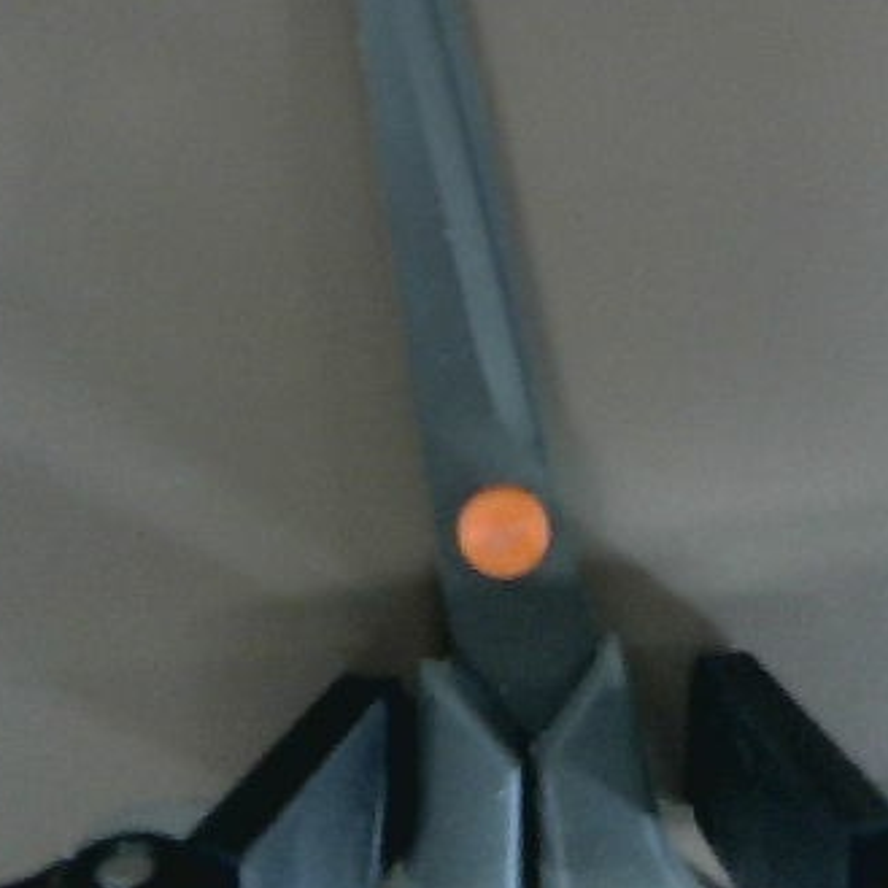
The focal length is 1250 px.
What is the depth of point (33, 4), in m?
0.14
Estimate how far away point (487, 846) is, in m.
0.13
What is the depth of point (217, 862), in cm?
10.7
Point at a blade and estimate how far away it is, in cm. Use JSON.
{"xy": [522, 630], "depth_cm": 13.8}
